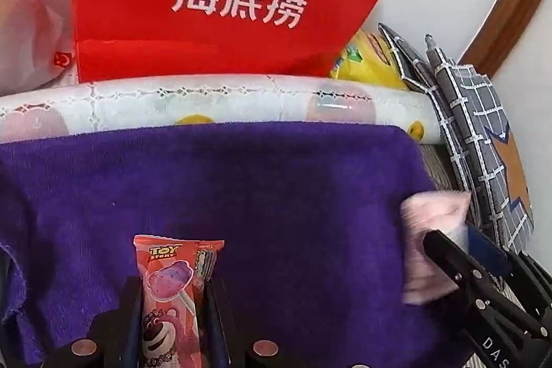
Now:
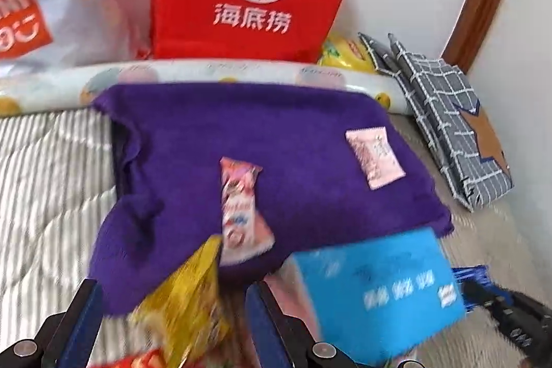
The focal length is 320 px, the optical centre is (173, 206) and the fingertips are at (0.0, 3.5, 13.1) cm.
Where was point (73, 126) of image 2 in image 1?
out of view
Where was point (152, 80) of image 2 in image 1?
[55, 131]
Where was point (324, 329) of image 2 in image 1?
out of view
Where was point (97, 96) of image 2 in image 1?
out of view
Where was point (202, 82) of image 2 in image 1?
[147, 127]
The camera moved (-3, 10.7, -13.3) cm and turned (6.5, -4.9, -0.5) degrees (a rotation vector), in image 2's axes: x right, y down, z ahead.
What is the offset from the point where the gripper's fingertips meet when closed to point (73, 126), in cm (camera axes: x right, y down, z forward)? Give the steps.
Same point in image 1: out of view, so can't triangulate
Depth ~ 32.2 cm
Right of the camera ~ -10.7 cm
Down from the camera ~ -8.5 cm
From the fingertips = (right, down, depth) - fingertips = (-10.7, -8.5, 32.2) - (0.0, 3.5, 13.1) = (-10.7, -12.0, 19.1) cm
Between the fingers? no
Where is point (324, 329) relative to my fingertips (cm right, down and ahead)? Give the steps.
Same point in image 1: out of view, so can't triangulate
Depth ~ 15.9 cm
Right of the camera ~ 8.6 cm
Down from the camera ~ 7.0 cm
From the fingertips = (right, down, depth) - fingertips = (8.6, 7.0, 15.9) - (0.0, 3.5, 13.1) = (8.6, 3.5, 2.8) cm
Between the fingers? no
